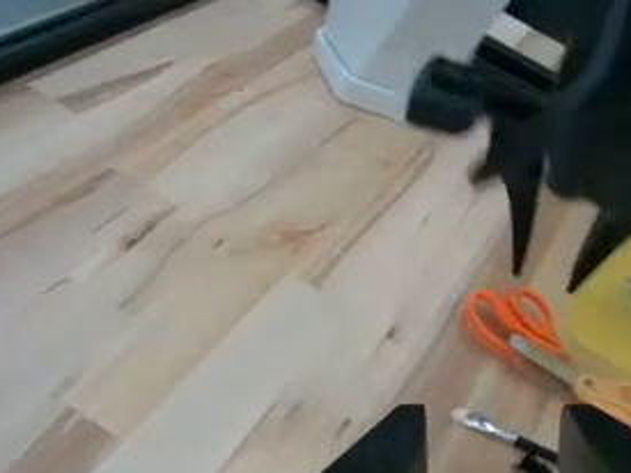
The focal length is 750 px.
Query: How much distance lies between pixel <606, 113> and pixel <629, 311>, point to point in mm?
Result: 232mm
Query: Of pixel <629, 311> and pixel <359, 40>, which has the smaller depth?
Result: pixel <629, 311>
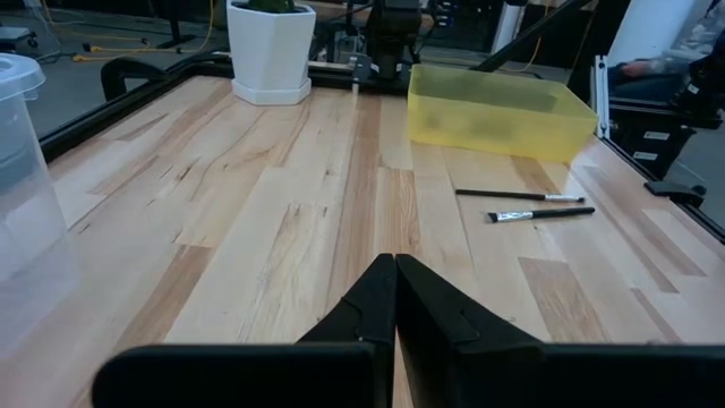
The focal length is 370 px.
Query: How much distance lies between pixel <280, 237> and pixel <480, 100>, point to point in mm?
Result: 454mm
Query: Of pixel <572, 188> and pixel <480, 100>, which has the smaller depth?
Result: pixel <572, 188>
